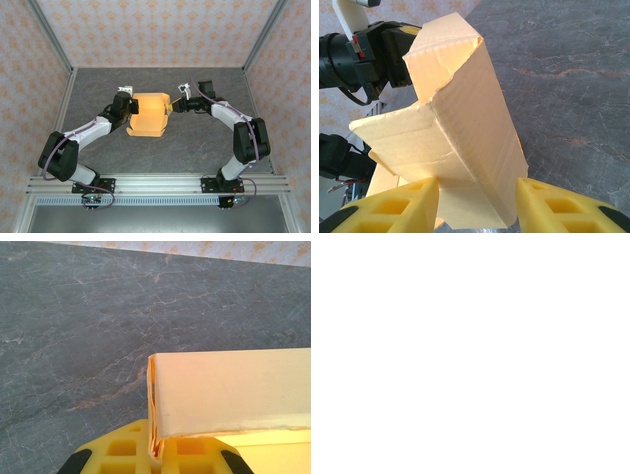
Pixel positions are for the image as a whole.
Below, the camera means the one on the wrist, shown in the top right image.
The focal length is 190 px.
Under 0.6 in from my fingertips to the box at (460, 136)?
no

